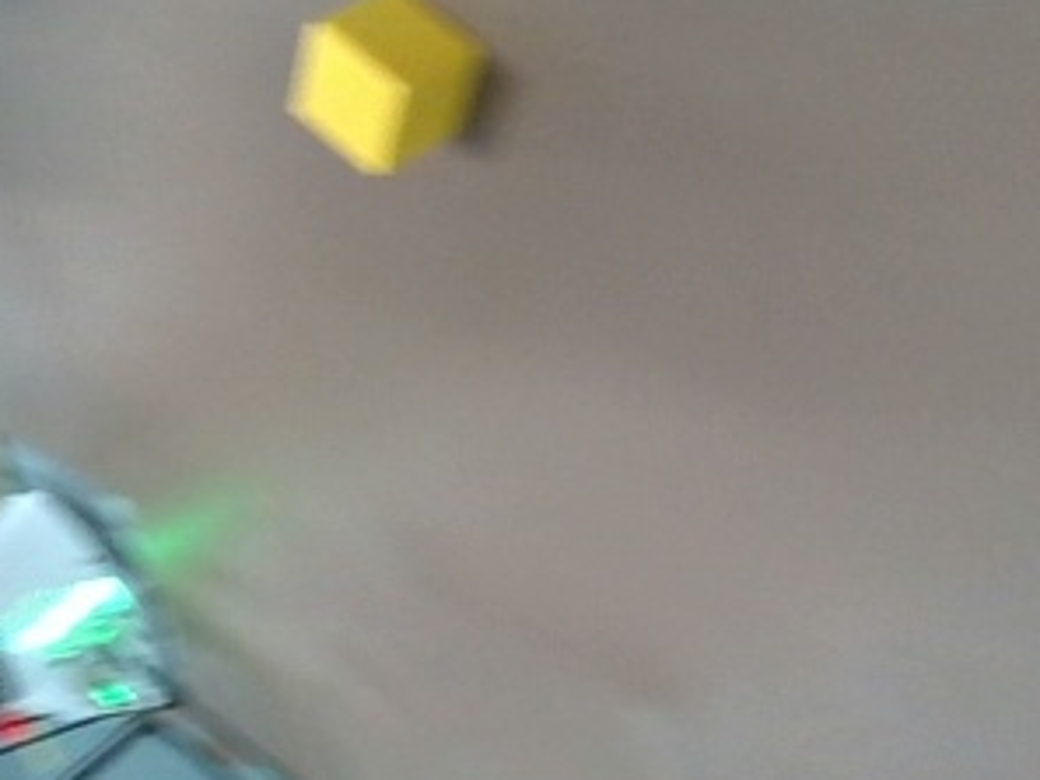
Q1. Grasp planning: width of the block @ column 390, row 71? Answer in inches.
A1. approx. 2.9 in

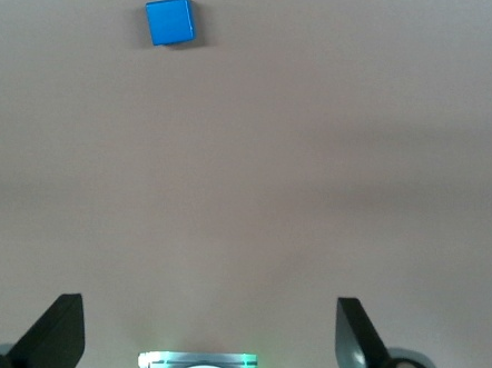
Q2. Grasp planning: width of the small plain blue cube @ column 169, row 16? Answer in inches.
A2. approx. 2.0 in

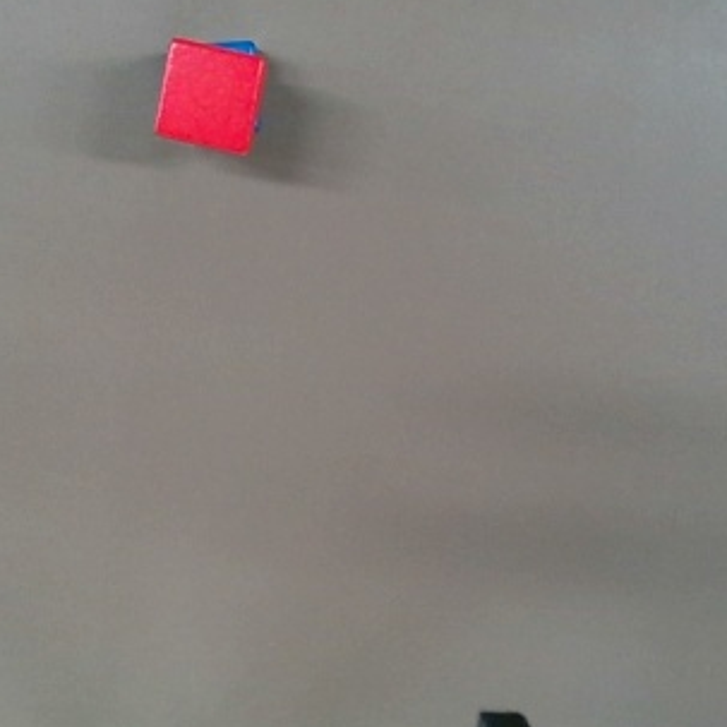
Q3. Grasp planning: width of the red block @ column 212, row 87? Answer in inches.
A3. approx. 2.0 in

